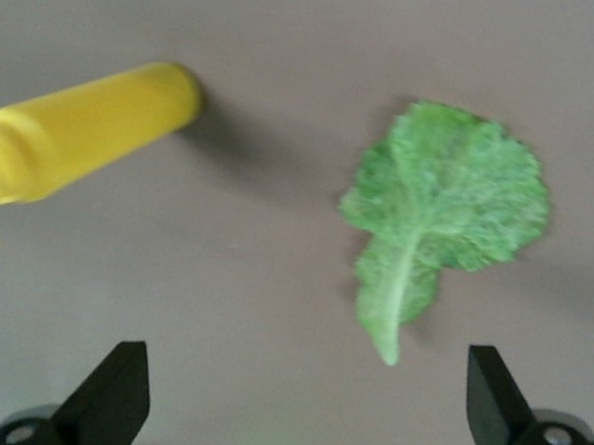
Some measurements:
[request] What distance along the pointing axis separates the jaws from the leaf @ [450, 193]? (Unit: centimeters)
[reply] 16
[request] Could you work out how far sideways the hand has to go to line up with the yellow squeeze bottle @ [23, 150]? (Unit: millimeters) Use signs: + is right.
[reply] -137
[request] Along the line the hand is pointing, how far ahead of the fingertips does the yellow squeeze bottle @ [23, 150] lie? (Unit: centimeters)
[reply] 9
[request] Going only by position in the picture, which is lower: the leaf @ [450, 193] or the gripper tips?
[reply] the gripper tips
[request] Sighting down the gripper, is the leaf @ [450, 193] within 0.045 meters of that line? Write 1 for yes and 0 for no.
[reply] 0
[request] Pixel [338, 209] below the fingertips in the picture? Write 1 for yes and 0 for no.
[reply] 0
